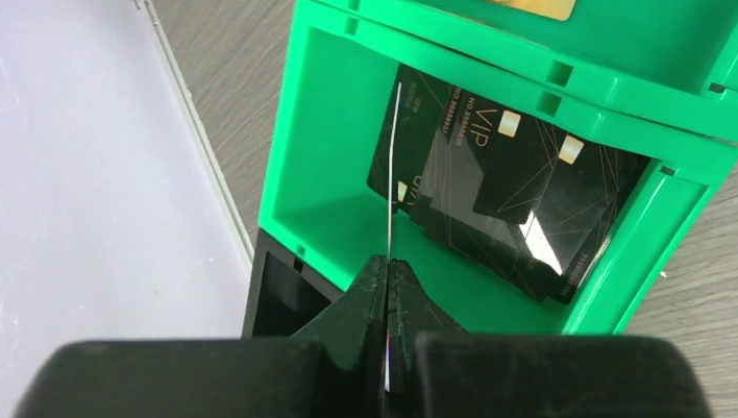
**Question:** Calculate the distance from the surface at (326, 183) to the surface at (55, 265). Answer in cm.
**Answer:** I'd say 24.8cm.

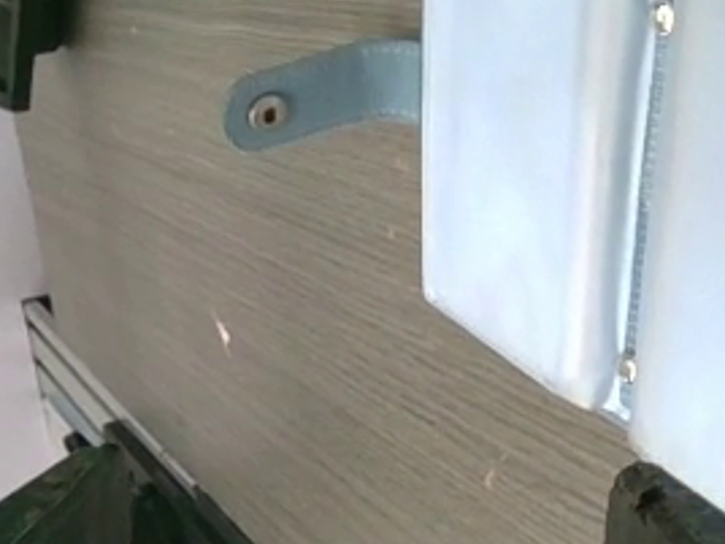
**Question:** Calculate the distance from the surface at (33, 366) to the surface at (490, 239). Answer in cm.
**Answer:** I'd say 65.4cm.

